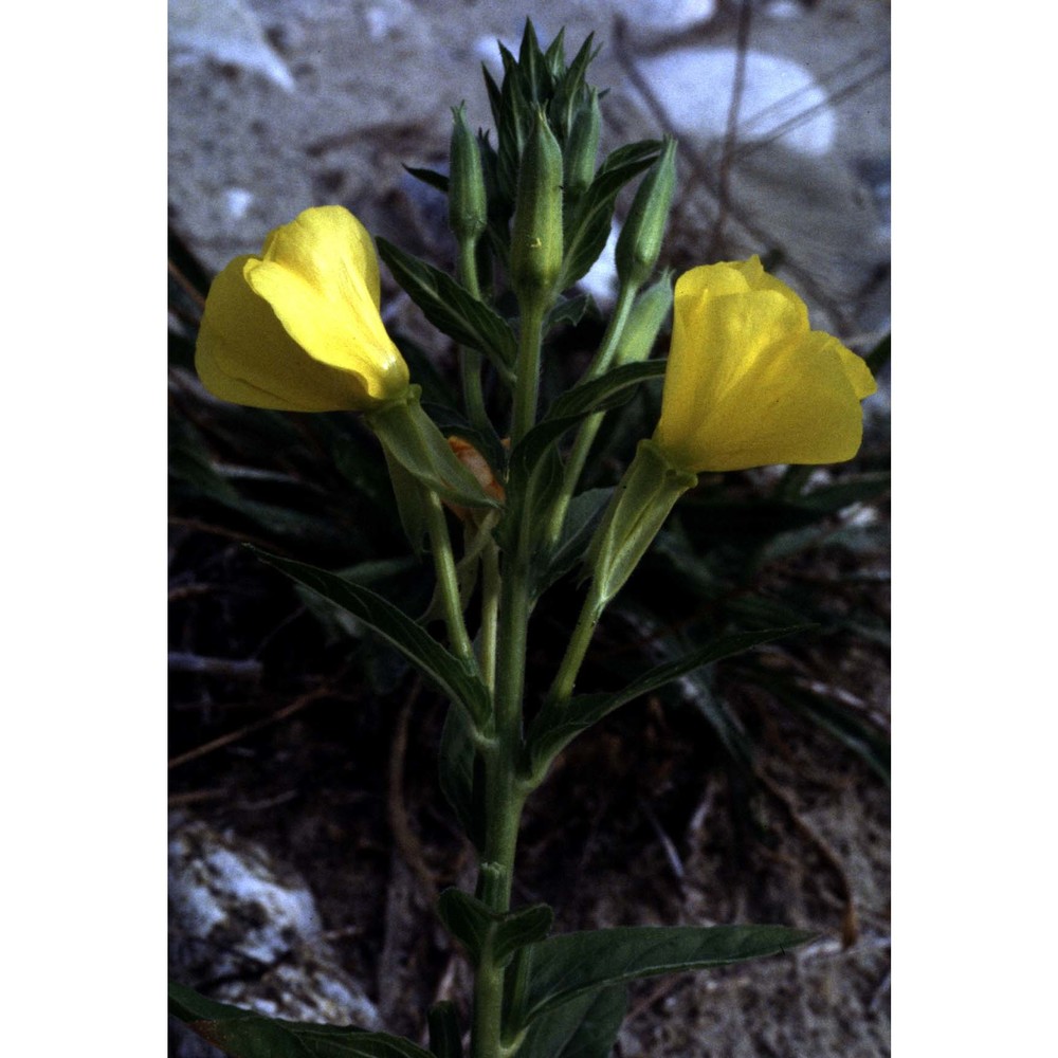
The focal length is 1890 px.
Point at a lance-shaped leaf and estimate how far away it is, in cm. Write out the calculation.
Location: (641, 955)
Opposite edges: (531, 974), (815, 934)
Span in pixels = √((815 - 531)² + (974 - 934)²) = 287 px
Real span ≈ 4.8 cm
Distance = focal length · real span / span in pixels = 1890 · 4.8 / 287 = 31.6 cm
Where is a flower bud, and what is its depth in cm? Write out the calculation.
Location: (536, 218)
Opposite edges: (532, 301), (543, 112)
Span in pixels = √((543 - 532)² + (301 - 112)²) = 189 px
Real span ≈ 3.0 cm
Distance = focal length · real span / span in pixels = 1890 · 3.0 / 189 = 30.0 cm
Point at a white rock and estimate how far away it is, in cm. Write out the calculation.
Location: (760, 101)
Opposite edges: (639, 71), (836, 122)
Span in pixels = √((836 - 639)² + (122 - 71)²) = 203 px
Real span ≈ 6.5 cm
Distance = focal length · real span / span in pixels = 1890 · 6.5 / 203 = 60.5 cm
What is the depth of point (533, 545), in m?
0.31
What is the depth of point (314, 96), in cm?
60.0
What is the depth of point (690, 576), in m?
0.47
